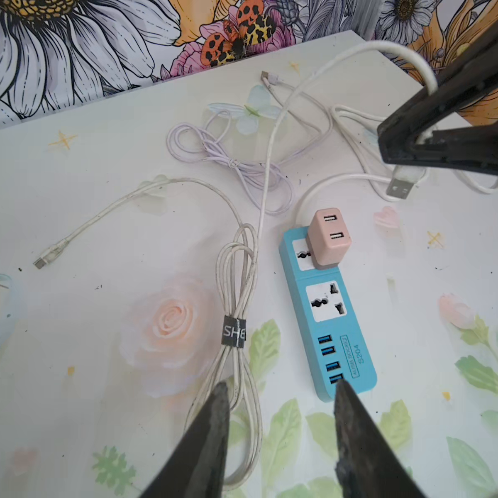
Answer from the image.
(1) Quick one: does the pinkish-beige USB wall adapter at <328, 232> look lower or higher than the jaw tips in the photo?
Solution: In the photo, the pinkish-beige USB wall adapter at <328, 232> appears higher than the jaw tips.
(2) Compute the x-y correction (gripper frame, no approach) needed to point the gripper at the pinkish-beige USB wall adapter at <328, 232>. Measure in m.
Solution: To center the pinkish-beige USB wall adapter at <328, 232> on the tool axis, the gripper moves 0.040 metres right and 0.022 metres down.
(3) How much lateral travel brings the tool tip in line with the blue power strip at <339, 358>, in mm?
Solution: The lateral move that lines the hand up with the blue power strip at <339, 358> is 48 millimetres right.
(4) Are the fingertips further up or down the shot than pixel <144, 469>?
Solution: In the shot, the fingertips appear further up.
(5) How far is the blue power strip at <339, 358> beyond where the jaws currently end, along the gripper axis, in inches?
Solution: The axial distance from the jaws to the blue power strip at <339, 358> is 4.6 inches.
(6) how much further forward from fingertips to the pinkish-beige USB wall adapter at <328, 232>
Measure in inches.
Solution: In the pointing direction, the distance still to close between the jaws and the pinkish-beige USB wall adapter at <328, 232> is 6.8 inches.
